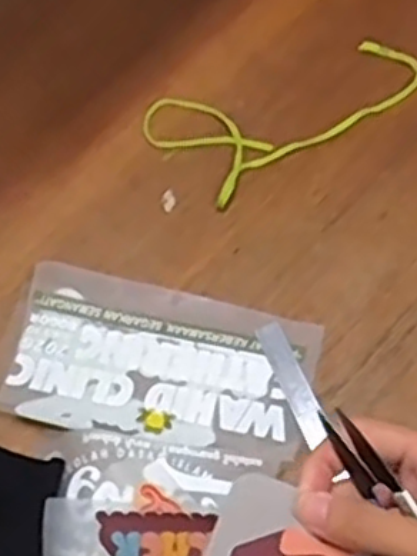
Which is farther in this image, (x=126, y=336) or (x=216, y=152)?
(x=216, y=152)

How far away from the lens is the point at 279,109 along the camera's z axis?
3.249ft

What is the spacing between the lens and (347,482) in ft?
1.184

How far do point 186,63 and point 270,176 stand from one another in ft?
0.622

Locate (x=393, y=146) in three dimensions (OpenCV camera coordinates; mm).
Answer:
(195, -135, 931)

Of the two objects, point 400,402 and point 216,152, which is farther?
point 216,152

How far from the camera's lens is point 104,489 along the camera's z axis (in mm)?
710

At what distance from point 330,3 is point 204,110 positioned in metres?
0.209

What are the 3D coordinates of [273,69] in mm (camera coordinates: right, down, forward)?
(75, -227, 1017)

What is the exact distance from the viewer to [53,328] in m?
0.862

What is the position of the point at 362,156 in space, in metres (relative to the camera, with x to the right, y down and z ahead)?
(0.161, -0.124, 0.925)

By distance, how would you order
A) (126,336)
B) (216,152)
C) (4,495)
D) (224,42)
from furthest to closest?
(224,42)
(216,152)
(126,336)
(4,495)

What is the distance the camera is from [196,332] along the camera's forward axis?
84.4cm

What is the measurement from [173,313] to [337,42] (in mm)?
384

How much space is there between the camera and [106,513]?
698 mm

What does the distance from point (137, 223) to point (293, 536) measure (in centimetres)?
60.0

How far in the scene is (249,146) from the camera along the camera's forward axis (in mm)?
943

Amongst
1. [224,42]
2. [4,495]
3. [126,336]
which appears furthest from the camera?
[224,42]

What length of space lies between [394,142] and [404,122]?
1.19 inches

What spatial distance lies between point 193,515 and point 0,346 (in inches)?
10.96

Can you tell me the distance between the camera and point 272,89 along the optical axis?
1005 millimetres

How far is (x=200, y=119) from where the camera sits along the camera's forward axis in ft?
3.190
